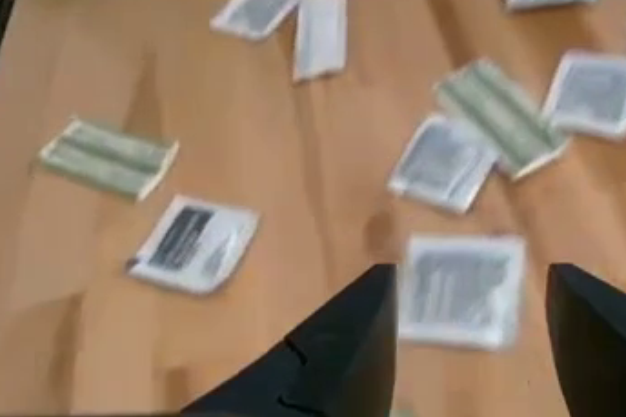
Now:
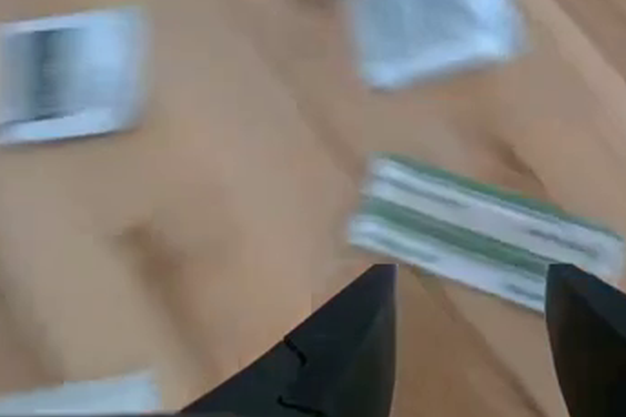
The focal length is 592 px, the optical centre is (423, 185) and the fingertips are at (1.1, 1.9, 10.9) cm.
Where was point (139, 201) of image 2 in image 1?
[194, 351]
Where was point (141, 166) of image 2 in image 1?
[208, 327]
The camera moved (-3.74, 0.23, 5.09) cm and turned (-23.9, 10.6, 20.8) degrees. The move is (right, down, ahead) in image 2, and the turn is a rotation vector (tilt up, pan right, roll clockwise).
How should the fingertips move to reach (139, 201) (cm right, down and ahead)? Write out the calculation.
In image 1: (194, 351)
Lens distortion: small
Without the rotation = (194, 351) rotated by (23.9, -10.6, -20.8) degrees = (110, 200)
Parallax in x = 110 - 139 = -29 px
Pixels from centre = 110 - 423 = -313 px
Depth = (focal length × move right - pixels from centre × move ahead) / parallax = (592 × (-3.74) - (-313) × 5.09) / (-29) = (-2214.08 - (-1593.17)) / (-29) = -620.91 / (-29) = 21.4 cm
Right of the camera = (x - centre x) × depth / focal length = (139 - 423) × 21.4 / 592 = -10.3 cm
Down from the camera = (y - centre y) × depth / focal length = (201 - 185) × 21.4 / 592 = 0.6 cm
Offset = (right, down, depth) - fingertips = (-10.3, 0.6, 21.4) - (1.1, 1.9, 10.9) = (-11.4, -1.3, 10.5) cm
Would the fingertips close on that exact spot? no
